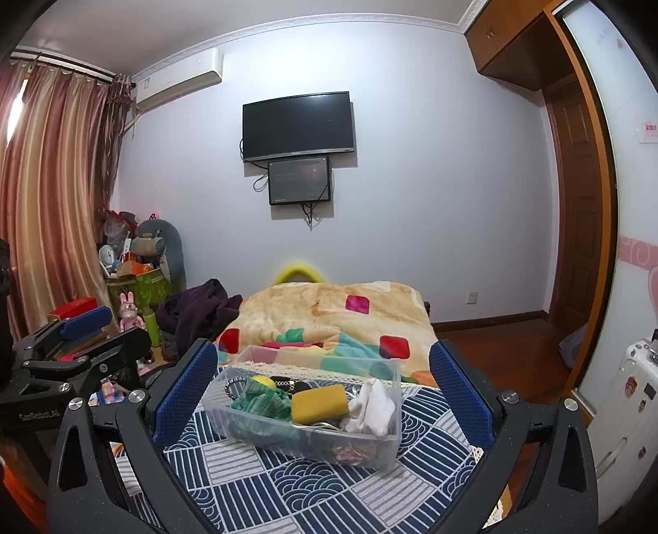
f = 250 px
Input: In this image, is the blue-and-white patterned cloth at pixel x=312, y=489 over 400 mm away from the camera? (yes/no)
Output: No
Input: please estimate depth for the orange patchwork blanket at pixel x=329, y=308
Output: 862 mm
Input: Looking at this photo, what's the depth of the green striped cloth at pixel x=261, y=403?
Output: 278 mm
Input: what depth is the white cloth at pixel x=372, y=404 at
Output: 250 mm
